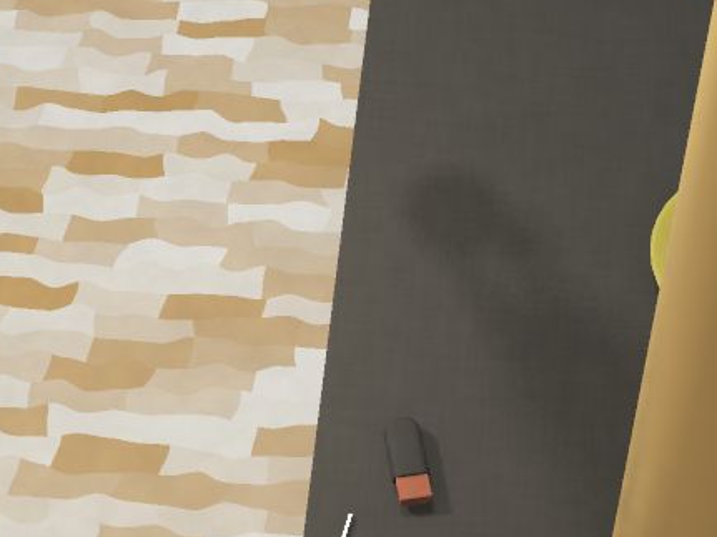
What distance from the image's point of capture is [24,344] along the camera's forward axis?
6.782 ft

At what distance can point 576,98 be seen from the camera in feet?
3.411

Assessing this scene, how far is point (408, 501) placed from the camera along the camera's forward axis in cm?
84.4

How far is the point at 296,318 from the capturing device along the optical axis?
2.086 metres

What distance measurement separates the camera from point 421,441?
865mm
